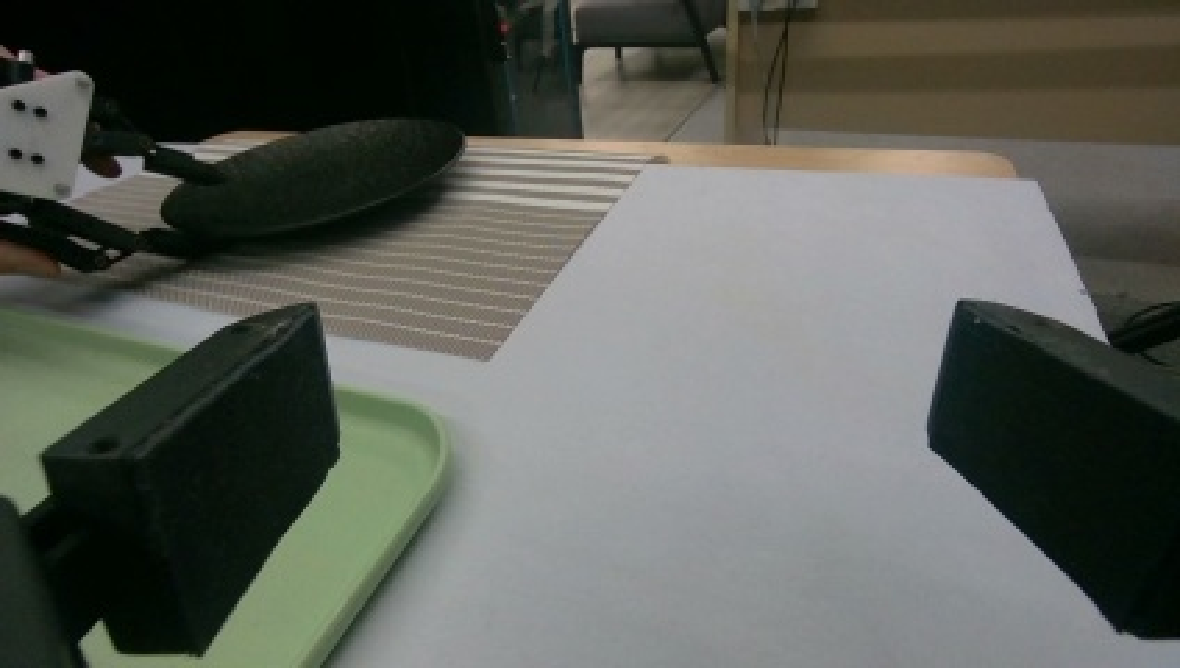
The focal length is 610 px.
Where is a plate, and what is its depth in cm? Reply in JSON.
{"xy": [313, 173], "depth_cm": 46.3}
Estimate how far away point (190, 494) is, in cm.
6.1
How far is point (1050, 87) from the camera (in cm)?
125.4
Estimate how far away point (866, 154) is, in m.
0.455
